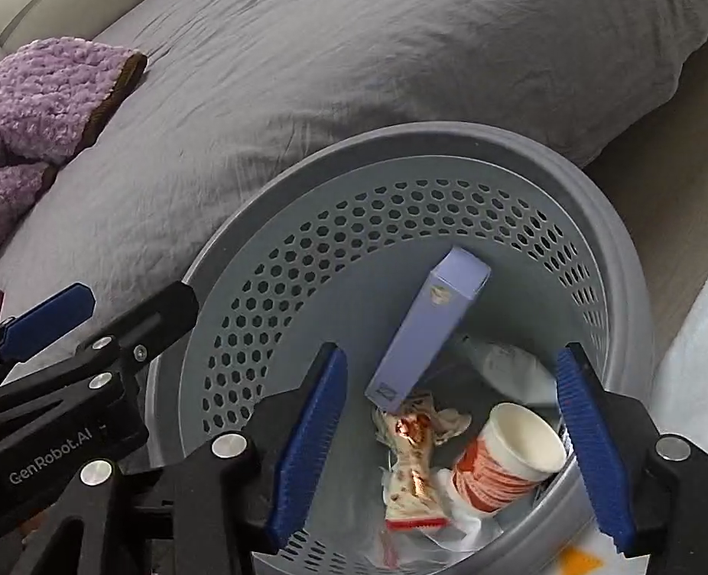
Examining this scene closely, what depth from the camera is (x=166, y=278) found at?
0.352m

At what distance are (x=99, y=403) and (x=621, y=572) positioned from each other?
16.9 centimetres

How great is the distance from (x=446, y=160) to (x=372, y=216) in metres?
0.076

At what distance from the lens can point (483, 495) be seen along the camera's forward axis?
1.082 ft

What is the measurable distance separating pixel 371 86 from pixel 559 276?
8.40 inches

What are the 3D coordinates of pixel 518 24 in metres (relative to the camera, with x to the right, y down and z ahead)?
(0.144, -0.245, 0.366)

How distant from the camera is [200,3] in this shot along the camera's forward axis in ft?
2.809

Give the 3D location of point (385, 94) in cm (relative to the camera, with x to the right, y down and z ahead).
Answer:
(2.2, -15.6, 35.8)

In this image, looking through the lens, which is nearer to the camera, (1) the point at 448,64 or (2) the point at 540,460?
(2) the point at 540,460

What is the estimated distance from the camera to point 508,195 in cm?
25.4

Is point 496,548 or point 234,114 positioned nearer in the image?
point 496,548

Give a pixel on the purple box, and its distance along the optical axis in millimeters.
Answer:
[425,331], 340 millimeters

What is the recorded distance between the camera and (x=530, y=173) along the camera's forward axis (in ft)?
0.712

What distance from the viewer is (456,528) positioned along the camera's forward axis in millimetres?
340

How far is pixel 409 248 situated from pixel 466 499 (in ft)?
0.661

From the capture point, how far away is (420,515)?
0.342 m

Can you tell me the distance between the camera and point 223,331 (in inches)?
12.18

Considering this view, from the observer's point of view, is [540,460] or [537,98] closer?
[540,460]

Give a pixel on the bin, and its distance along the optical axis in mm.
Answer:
(219, 307), 306 mm

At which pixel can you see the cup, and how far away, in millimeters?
[511,460], 316 millimeters
